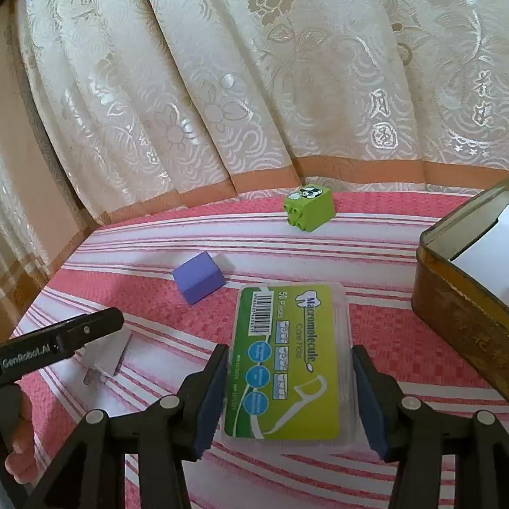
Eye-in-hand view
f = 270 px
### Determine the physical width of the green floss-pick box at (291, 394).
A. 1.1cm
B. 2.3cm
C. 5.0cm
C

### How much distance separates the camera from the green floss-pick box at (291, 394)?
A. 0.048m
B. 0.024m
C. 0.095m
C

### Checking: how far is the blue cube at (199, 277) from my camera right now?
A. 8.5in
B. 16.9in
A

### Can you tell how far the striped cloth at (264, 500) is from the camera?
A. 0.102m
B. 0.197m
A

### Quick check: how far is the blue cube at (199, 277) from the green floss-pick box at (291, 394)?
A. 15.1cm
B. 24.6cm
A

